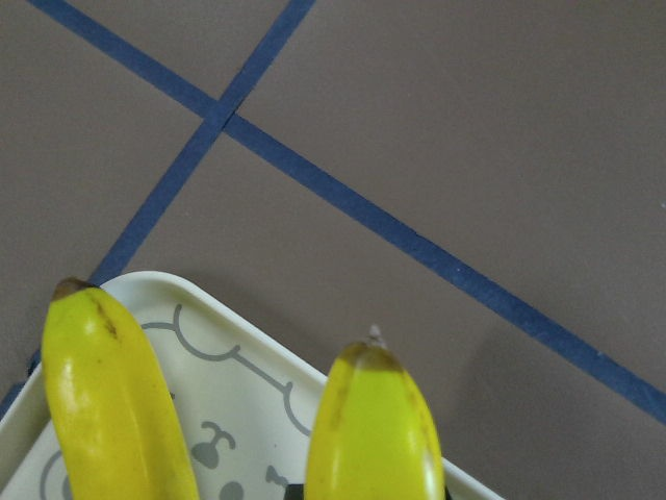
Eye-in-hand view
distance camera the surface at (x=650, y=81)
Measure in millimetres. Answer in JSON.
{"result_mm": 198}
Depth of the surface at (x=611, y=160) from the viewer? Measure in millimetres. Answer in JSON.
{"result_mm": 195}
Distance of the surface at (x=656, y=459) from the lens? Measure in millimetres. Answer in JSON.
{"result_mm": 179}
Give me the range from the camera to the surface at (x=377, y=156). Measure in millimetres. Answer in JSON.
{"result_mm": 203}
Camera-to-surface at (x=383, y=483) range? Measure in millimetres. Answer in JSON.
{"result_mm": 121}
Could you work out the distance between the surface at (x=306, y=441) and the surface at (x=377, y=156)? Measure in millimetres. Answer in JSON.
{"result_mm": 118}
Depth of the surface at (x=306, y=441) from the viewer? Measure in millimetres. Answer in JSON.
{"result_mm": 187}
